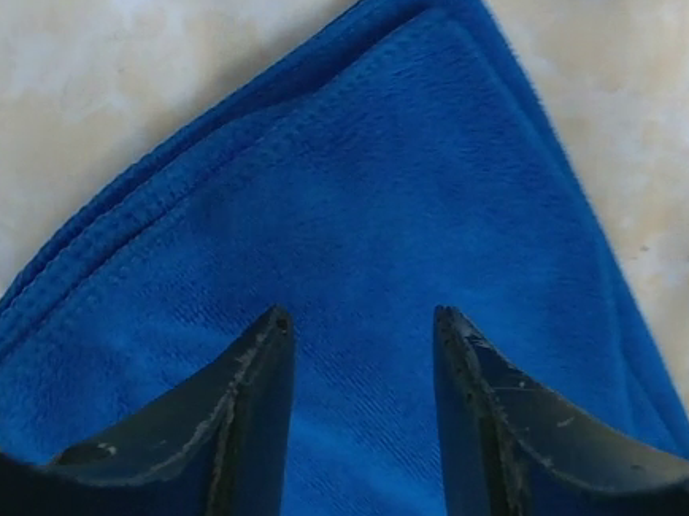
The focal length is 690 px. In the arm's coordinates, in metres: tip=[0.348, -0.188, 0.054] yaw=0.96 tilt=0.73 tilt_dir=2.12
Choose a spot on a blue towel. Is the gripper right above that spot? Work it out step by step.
Blue towel: pixel (362, 197)
Going straight down, the gripper lands at: (317, 283)
Error right in the picture ≈ 0.011 m
Error up in the picture ≈ 0.022 m
Picture right, in the arm's axes = (cos(yaw), sin(yaw)) = (cos(0.96), sin(0.96)) = (0.574, 0.819)
Picture up, in the arm's axes = (-sin(yaw), cos(yaw)) = (-0.819, 0.574)
Move = error right · picture right + error up · picture up = 0.011 · (0.574, 0.819) + 0.022 · (-0.819, 0.574) = (-0.012, 0.022) m
New position = tip + move = (0.348, -0.188) + (-0.012, 0.022) = (0.336, -0.166) m
Distance to move = √((-0.012)² + 0.022²) = 0.025 m
Lined up (within 0.02 m)? 0.025 ≥ 0.02, so no
